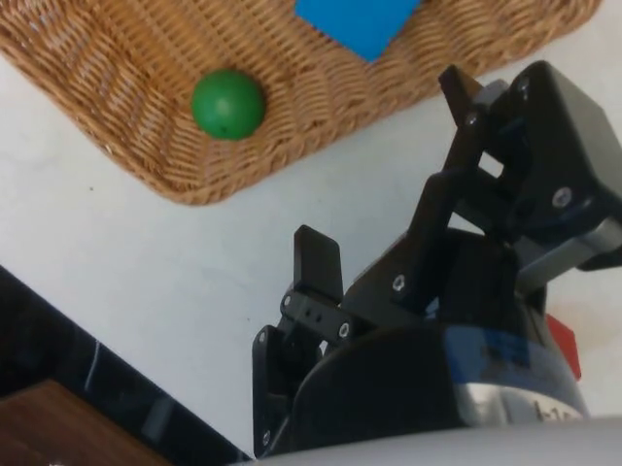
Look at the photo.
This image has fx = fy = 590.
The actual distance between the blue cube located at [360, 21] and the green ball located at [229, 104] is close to 10 centimeters.
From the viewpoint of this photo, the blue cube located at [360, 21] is 29 centimeters away.
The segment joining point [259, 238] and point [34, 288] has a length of 26 centimeters.
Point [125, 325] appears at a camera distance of 61 centimeters.
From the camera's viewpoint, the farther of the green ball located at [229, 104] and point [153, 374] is point [153, 374].
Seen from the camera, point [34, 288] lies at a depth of 59 centimeters.
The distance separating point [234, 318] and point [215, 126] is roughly 26 centimeters.
